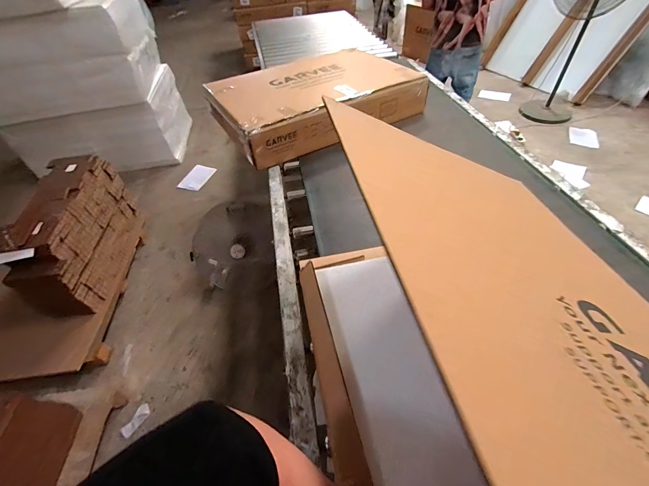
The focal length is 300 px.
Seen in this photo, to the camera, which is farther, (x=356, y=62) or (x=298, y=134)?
(x=356, y=62)

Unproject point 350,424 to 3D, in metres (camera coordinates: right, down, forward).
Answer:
(0.040, 0.273, 0.458)

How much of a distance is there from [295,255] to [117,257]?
133.8 cm

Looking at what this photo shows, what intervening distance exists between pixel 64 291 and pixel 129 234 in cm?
61.9

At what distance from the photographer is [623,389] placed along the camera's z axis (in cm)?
32.9

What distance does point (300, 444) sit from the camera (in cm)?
59.5

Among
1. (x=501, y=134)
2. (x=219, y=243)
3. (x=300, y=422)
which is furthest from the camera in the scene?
(x=219, y=243)

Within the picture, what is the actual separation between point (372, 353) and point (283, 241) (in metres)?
0.507

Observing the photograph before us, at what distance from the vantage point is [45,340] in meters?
1.408

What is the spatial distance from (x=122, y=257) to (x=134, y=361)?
63.9cm

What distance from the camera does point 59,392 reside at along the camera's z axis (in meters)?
1.314

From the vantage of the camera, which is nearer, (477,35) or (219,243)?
(219,243)

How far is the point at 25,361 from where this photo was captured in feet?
4.437

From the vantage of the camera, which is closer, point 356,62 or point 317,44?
point 356,62

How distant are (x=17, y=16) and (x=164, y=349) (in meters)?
2.144

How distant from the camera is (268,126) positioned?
3.724ft

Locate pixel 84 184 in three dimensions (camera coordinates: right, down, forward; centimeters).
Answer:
(-124.7, -30.6, 158.7)

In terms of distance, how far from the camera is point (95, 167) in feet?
5.514

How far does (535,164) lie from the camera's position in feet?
3.887

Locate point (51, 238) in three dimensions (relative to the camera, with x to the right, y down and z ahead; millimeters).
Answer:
(-1184, -20, 1324)

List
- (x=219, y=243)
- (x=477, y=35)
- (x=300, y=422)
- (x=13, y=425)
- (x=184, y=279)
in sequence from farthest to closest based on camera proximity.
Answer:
(x=477, y=35), (x=184, y=279), (x=219, y=243), (x=13, y=425), (x=300, y=422)

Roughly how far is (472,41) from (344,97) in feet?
5.131

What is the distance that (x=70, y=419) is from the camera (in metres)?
1.167
